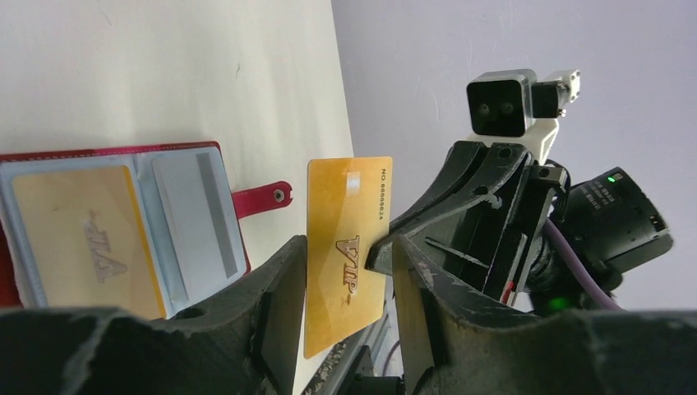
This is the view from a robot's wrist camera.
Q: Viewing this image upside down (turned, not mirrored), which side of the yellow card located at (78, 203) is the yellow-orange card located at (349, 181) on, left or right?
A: left
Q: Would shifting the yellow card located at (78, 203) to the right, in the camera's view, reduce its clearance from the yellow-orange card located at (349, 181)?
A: yes
